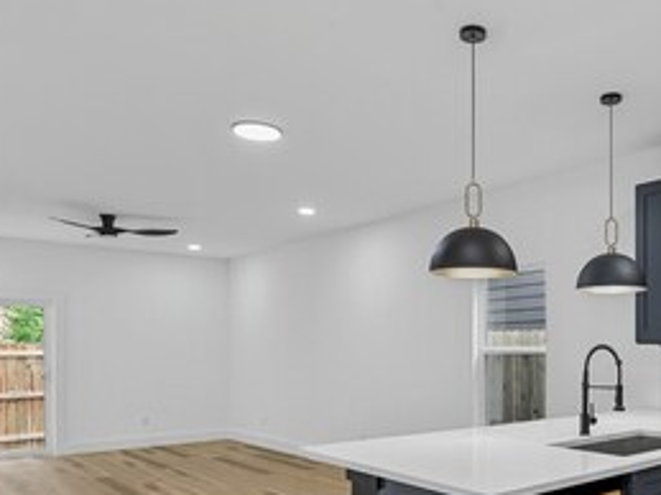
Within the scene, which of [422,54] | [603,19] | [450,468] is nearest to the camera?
[450,468]

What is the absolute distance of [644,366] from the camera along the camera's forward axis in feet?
14.3

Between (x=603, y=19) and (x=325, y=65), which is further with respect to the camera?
(x=325, y=65)

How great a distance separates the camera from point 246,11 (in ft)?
10.6

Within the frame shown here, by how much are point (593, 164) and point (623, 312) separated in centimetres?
117

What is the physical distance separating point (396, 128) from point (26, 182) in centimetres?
350

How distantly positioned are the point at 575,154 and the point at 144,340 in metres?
7.03

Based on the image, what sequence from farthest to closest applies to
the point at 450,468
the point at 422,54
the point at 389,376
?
the point at 389,376 → the point at 422,54 → the point at 450,468

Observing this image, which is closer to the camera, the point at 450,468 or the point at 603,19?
the point at 450,468

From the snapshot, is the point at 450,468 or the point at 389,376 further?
the point at 389,376

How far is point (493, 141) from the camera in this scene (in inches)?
183

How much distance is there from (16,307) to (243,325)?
2.71 metres

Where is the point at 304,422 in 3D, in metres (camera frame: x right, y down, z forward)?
(-0.25, 2.17, 8.49)

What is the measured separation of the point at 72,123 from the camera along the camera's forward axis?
4938 mm

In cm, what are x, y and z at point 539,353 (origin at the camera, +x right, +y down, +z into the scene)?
(171, 86, 530)

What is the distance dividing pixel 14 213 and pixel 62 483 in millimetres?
2757

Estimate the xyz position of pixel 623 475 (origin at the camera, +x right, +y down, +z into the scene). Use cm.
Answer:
(112, 87, 235)

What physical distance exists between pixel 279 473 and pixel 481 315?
291cm

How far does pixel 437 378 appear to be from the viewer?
631cm

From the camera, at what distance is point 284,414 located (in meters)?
8.95

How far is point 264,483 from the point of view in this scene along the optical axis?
22.3 ft

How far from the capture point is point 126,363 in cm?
994

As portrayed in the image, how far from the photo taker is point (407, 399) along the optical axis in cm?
671
